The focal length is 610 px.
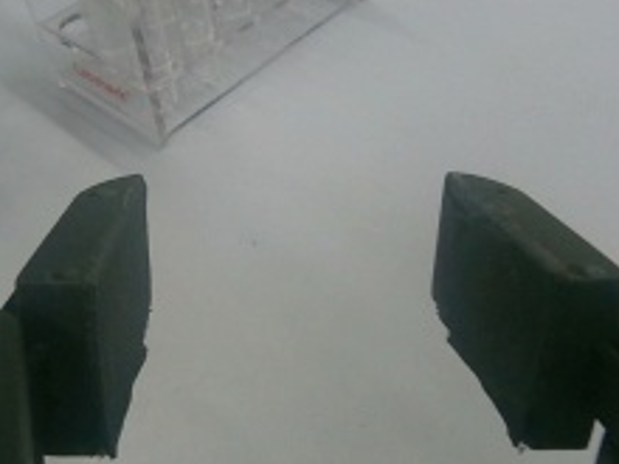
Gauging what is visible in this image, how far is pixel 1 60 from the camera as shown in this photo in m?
0.305

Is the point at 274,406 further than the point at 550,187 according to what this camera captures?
No

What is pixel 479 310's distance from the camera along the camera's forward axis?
94 mm

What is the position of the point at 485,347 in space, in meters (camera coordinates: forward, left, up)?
(0.093, -0.026, -0.017)

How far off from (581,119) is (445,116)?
5.6 cm

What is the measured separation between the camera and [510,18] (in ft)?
1.055

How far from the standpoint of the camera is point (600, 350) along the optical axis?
8.0cm

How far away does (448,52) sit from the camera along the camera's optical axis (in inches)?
11.96

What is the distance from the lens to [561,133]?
0.266 metres

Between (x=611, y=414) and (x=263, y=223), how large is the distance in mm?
168

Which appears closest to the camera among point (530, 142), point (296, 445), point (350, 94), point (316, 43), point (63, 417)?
point (63, 417)

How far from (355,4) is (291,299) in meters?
0.191

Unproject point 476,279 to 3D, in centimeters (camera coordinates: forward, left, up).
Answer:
(9.5, -2.5, -0.7)

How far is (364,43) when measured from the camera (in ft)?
1.015

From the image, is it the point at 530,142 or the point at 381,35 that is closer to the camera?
the point at 530,142

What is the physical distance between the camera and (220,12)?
265 mm

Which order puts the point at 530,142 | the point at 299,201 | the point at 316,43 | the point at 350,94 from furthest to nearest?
the point at 316,43
the point at 350,94
the point at 530,142
the point at 299,201

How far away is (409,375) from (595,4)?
23.9 centimetres

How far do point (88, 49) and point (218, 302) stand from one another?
0.405ft

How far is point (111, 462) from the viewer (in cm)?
17.6

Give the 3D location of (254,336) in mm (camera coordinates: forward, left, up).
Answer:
(204, 19, -35)

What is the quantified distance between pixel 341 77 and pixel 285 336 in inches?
5.55

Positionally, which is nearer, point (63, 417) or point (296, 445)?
point (63, 417)
